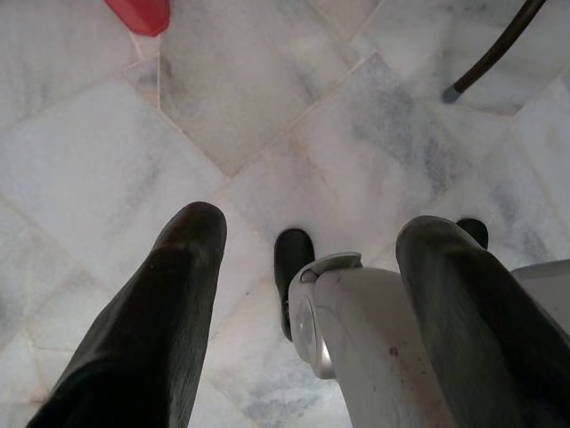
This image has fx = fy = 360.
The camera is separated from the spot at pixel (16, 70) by 61.1 centimeters.
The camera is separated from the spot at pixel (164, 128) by 62.1 centimeters.
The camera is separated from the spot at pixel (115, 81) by 61.5 centimeters.
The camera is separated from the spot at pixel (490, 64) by 54.1 centimeters.
